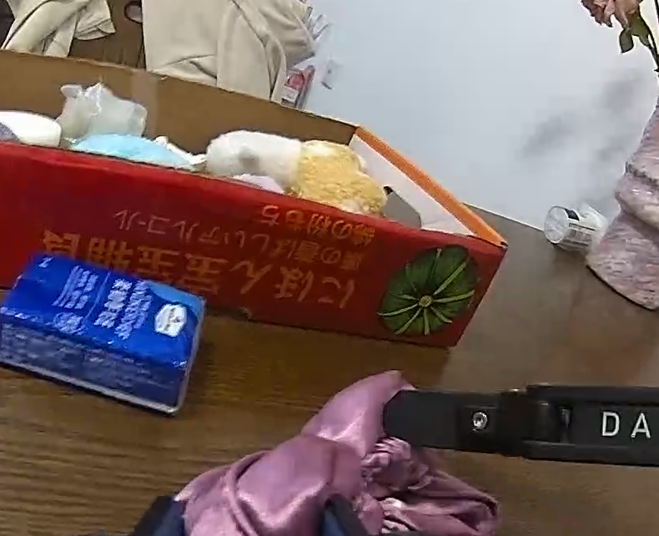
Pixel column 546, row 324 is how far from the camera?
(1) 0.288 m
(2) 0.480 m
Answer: (2) 0.480 m
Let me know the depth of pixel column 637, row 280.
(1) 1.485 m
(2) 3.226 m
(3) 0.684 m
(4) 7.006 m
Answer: (3) 0.684 m
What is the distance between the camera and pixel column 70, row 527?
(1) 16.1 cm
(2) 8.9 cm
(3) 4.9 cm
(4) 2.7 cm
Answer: (1) 16.1 cm
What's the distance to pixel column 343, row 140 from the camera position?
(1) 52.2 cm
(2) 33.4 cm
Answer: (1) 52.2 cm
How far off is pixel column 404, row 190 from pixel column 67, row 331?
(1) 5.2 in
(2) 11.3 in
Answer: (2) 11.3 in
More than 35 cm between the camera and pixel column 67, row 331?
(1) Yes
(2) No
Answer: (2) No
